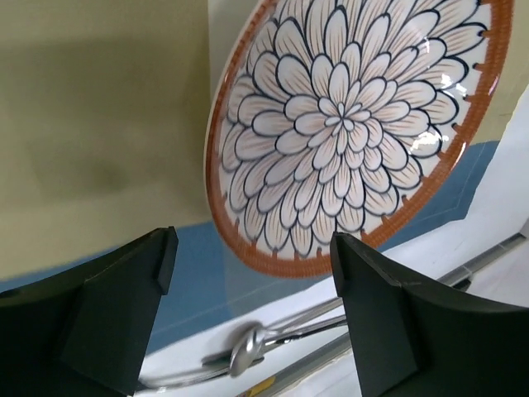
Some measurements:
Which way is the flower-patterned plate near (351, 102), left or right of the gripper jaws?
right
How far forward is the flower-patterned plate, measured from the fingertips along where the gripper points? Roughly is fine.
about 9 centimetres
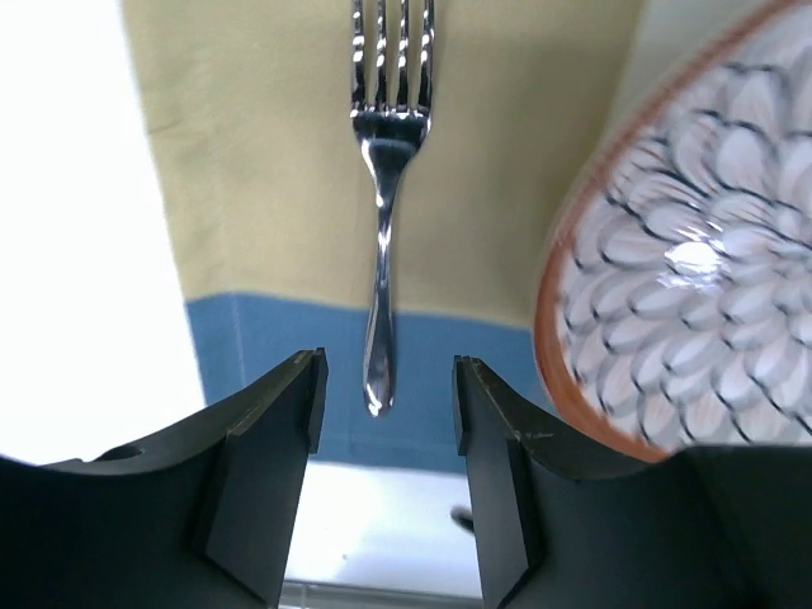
Which way is the flower-patterned plate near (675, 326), left or right of the gripper jaws?
right
How far forward is the fork, measured from the fingertips along where the gripper points? Roughly is fine.
about 7 centimetres
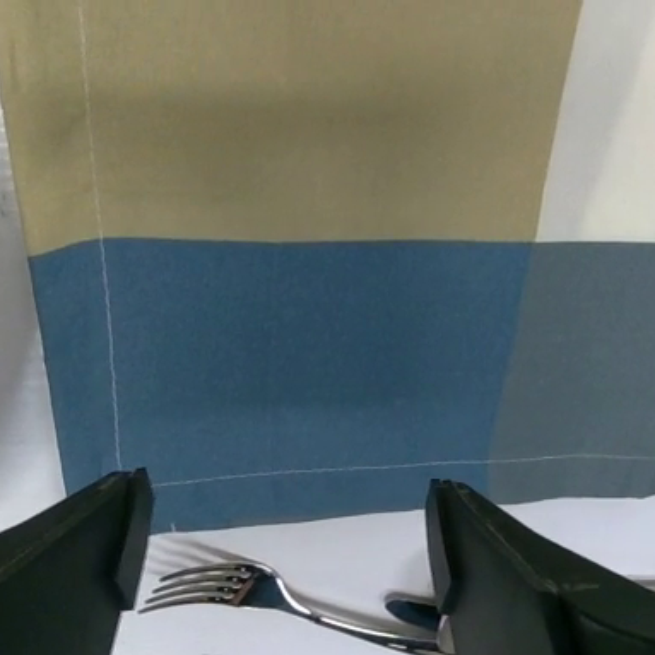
Which way is the fork, left or right of the gripper jaws?
left
How far forward is the fork, measured from the fingertips along where the gripper points? Roughly is fine.
about 4 centimetres
